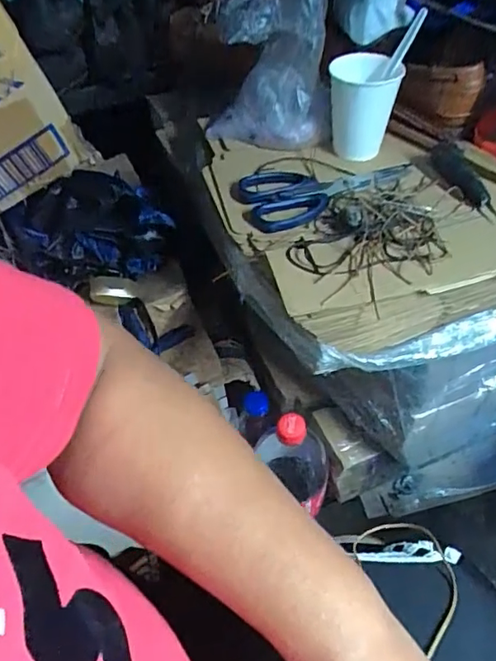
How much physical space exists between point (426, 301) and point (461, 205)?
121mm

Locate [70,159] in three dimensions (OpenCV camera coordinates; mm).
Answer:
(-163, -157, 498)

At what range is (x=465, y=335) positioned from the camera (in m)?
0.46

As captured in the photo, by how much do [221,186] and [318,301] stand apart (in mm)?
180

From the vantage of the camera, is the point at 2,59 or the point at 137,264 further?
the point at 137,264

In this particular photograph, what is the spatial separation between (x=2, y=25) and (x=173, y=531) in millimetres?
363

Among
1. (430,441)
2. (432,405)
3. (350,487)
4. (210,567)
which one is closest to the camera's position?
(210,567)

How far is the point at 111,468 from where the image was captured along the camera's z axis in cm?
25.5

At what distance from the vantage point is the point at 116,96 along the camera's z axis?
2.764 feet

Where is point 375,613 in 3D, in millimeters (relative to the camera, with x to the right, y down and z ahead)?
(62, 136, 250)

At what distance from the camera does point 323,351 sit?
17.51 inches

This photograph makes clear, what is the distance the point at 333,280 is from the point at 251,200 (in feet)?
0.42

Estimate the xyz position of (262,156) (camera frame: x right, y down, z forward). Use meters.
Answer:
(0.015, -0.188, 0.579)

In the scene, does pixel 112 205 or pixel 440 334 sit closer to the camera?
pixel 440 334

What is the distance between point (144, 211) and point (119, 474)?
15.22 inches

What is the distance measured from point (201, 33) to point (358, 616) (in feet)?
2.26

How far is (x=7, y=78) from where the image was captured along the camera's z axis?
408mm

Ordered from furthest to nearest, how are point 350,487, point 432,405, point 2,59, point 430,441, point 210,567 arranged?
point 350,487, point 430,441, point 432,405, point 2,59, point 210,567

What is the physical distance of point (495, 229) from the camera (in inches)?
19.06

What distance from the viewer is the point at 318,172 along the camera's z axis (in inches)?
21.78

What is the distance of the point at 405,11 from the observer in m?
0.56

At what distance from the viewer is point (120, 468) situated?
254 millimetres

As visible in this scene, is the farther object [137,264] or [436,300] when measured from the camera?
[137,264]
